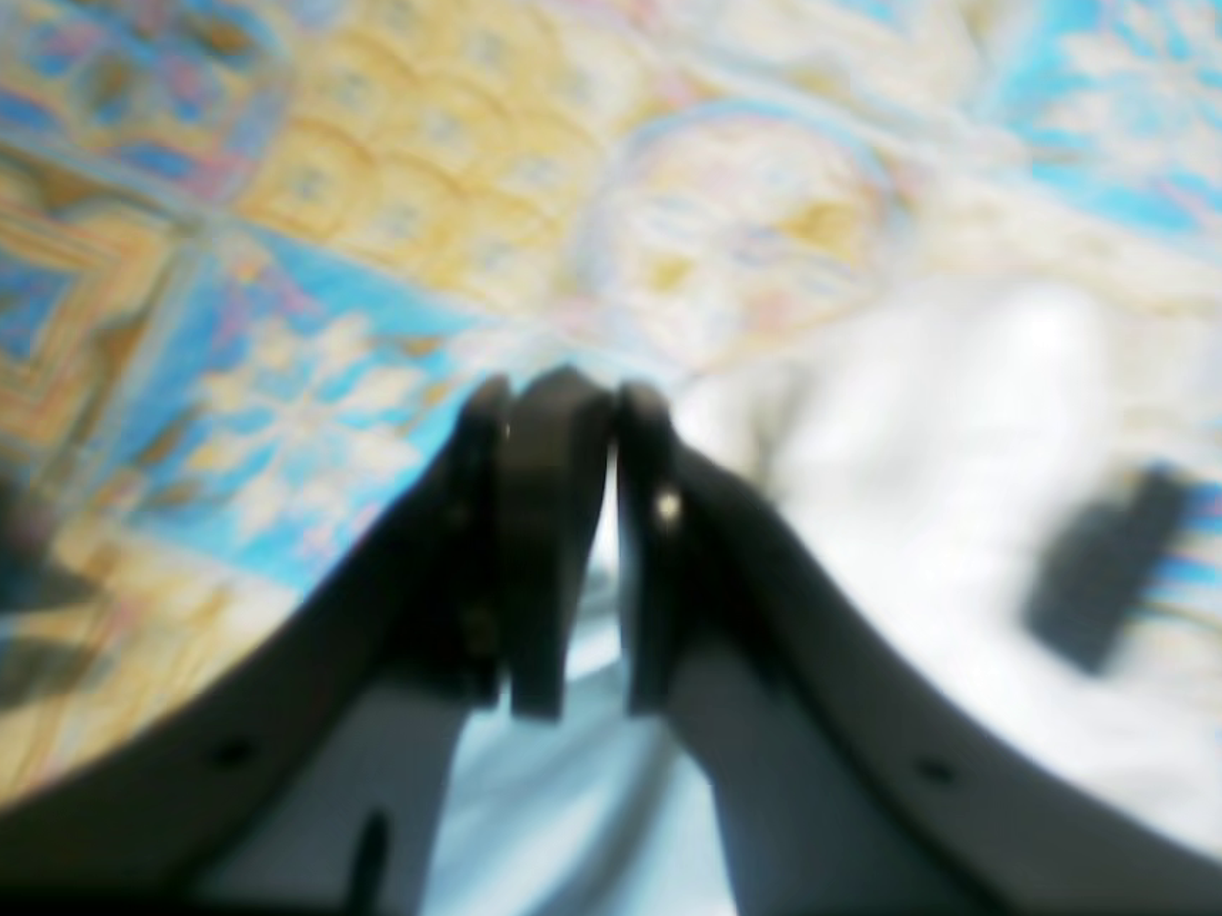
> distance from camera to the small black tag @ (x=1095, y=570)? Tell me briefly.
The distance from the camera to the small black tag @ (x=1095, y=570) is 8.5 in.
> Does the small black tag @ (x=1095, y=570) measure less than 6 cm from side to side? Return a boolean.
true
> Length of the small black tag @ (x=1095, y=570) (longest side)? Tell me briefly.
End to end, the small black tag @ (x=1095, y=570) spans about 2.3 in.
